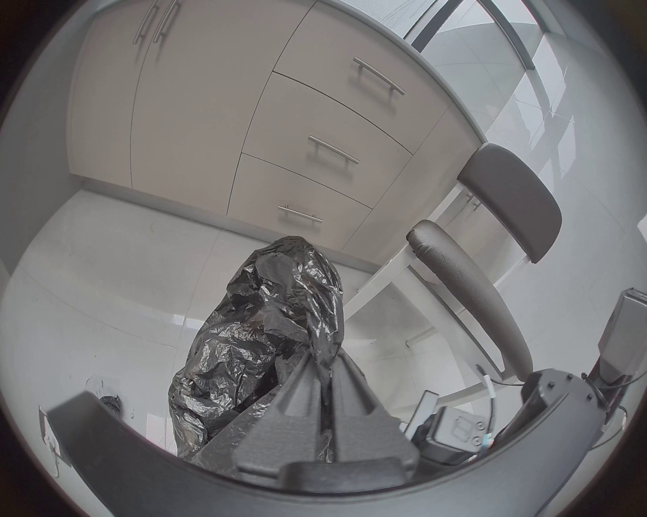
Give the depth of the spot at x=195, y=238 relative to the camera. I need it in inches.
Roughly 20.9 inches from the viewpoint.

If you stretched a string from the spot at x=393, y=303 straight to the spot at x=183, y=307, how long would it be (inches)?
About 34.7 inches apart.

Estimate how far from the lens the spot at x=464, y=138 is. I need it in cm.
It's 40.0 centimeters away.

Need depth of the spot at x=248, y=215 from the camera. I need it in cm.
Maybe 54.6 centimeters.

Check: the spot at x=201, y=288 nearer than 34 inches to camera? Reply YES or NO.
YES

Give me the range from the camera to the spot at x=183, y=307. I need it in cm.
Roughly 37.8 centimeters.

